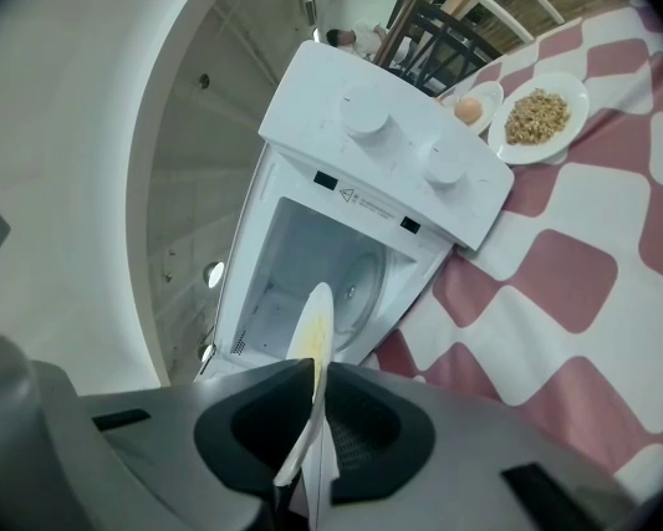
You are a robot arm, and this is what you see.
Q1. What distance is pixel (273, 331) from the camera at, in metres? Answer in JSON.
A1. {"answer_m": 0.383}

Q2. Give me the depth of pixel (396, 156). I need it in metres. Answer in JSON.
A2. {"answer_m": 0.126}

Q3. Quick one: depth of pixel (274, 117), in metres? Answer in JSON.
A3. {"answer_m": 0.120}

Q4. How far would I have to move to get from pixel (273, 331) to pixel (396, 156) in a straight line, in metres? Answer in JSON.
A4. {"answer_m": 0.384}

